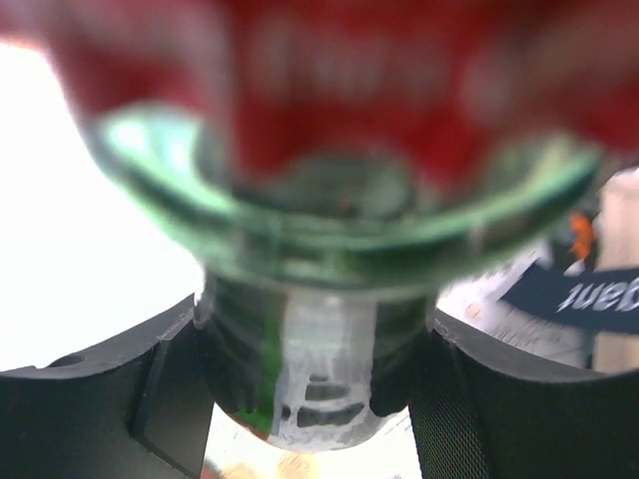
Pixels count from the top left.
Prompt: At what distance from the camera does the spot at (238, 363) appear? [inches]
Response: roughly 3.5 inches

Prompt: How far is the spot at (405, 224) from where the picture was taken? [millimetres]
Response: roughly 61 millimetres

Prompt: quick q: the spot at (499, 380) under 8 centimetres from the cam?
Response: yes

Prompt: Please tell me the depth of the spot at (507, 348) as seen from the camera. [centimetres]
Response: roughly 8.5 centimetres

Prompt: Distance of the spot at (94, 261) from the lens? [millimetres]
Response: roughly 264 millimetres

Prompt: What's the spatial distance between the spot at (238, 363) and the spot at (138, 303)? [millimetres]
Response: roughly 199 millimetres

